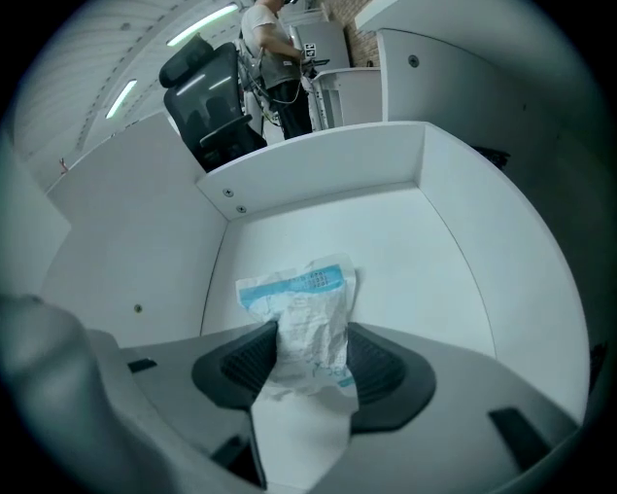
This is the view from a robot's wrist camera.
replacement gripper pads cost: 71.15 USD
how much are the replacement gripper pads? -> The replacement gripper pads cost 71.15 USD.
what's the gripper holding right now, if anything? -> a crumpled white and blue packet
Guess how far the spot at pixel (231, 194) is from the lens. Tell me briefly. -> It's roughly 19.3 centimetres from the lens.
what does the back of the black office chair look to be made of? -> black mesh
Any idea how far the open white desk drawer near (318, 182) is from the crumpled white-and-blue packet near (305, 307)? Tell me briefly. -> Just about 16.2 centimetres.
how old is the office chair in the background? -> Can't tell the chair's age from a photo.
